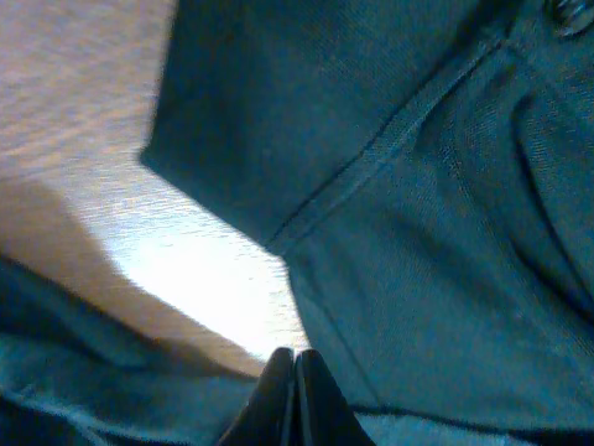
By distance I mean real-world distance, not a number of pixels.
Prompt: How much is the distance from point column 137, row 315 to point column 152, row 208?
Response: The 3D distance between point column 137, row 315 and point column 152, row 208 comes to 0.067 meters.

Prompt: Let me know the depth of point column 387, row 87.
Response: Point column 387, row 87 sits 0.130 meters from the camera.

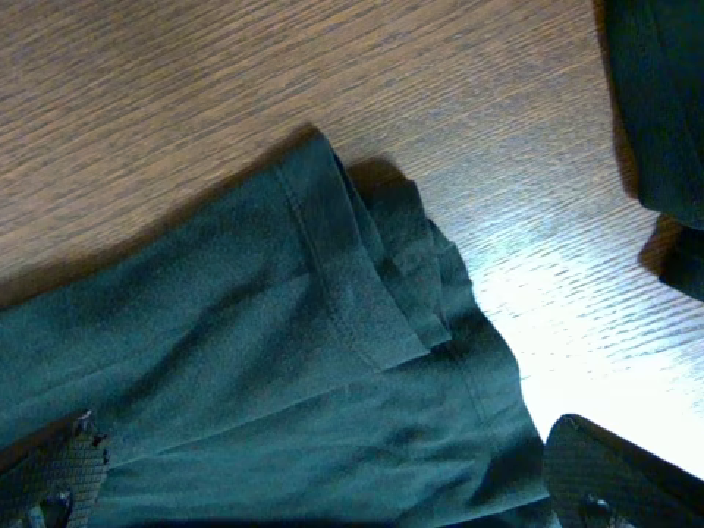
Prompt: How much is the distance from point column 462, row 233 to point column 448, row 40?
Response: The 3D distance between point column 462, row 233 and point column 448, row 40 comes to 0.077 meters.

Prompt: Let me know the depth of point column 462, row 233.
Response: Point column 462, row 233 sits 0.206 meters from the camera.

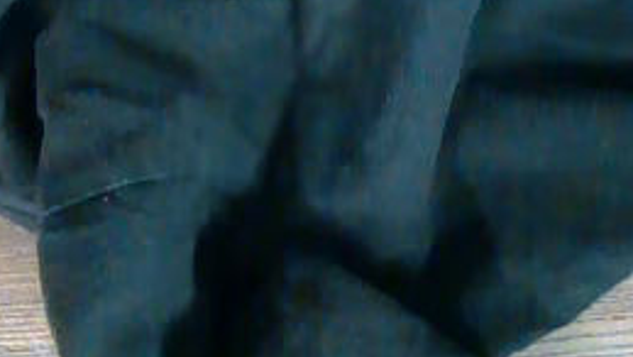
Prompt: How much is the distance from point column 578, row 240 to point column 448, row 226?
Response: The 3D distance between point column 578, row 240 and point column 448, row 226 comes to 0.039 meters.

Prompt: Let me know the depth of point column 463, row 257.
Response: Point column 463, row 257 sits 0.238 meters from the camera.

